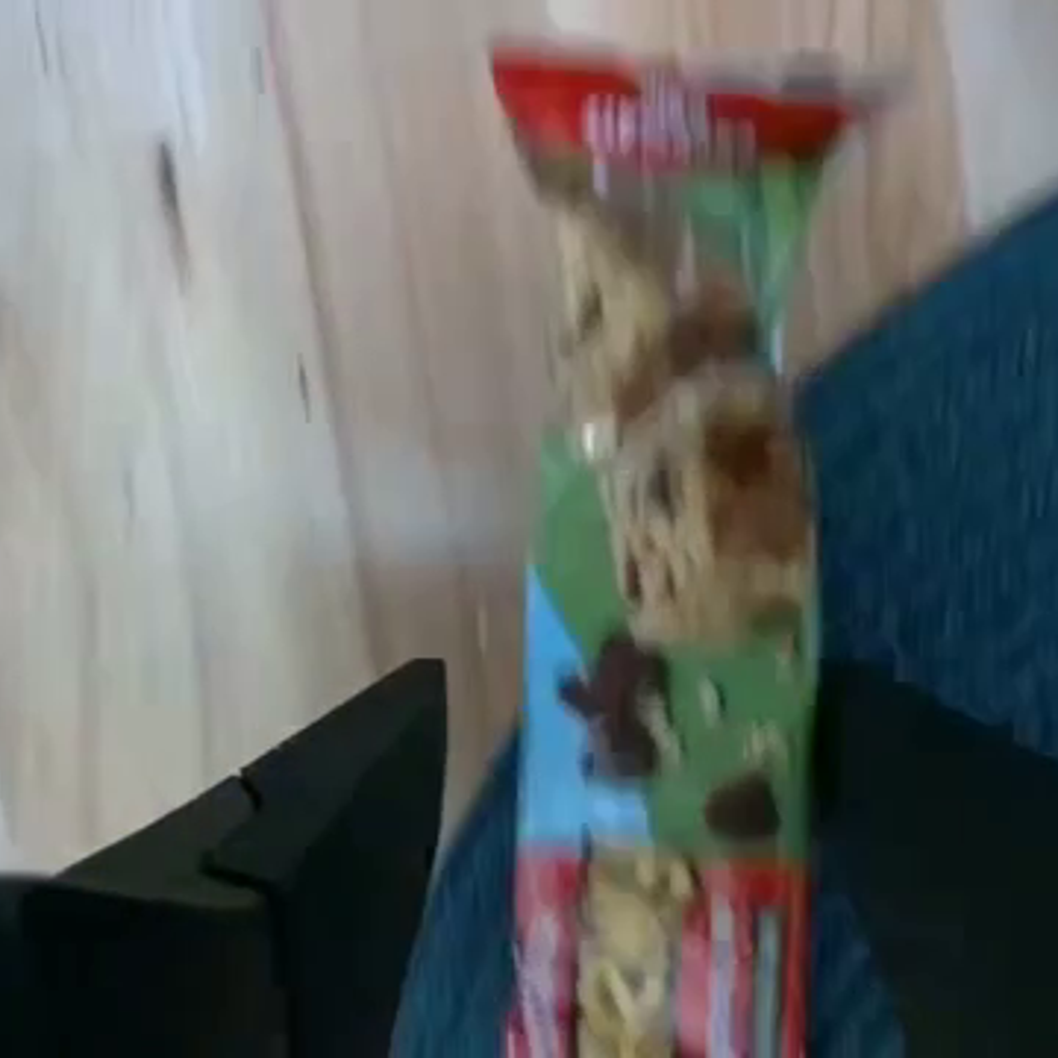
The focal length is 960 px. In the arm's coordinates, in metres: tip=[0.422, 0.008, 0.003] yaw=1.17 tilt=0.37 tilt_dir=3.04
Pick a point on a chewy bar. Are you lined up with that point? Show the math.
Chewy bar: pixel (674, 151)
Where the gripper would land: (635, 704)
Gap right in the picture ≈ 0.005 m
Gap up in the picture ≈ 0.057 m
Picture right, in the arm's axes = (cos(yaw), sin(yaw)) = (cos(1.17), sin(1.17)) = (0.390, 0.921)
Picture up, in the arm's axes = (-sin(yaw), cos(yaw)) = (-0.921, 0.390)
Move = gap right × picture right + gap up × picture up = 0.005 × (0.390, 0.921) + 0.057 × (-0.921, 0.390) = (-0.051, 0.027) m
Target = tip + move = (0.422, 0.008) + (-0.051, 0.027) = (0.371, 0.035) m
Length of the move = √((-0.051)² + 0.027²) = 0.058 m
Lined up (within 0.02 m)? 0.058 ≥ 0.02, so no
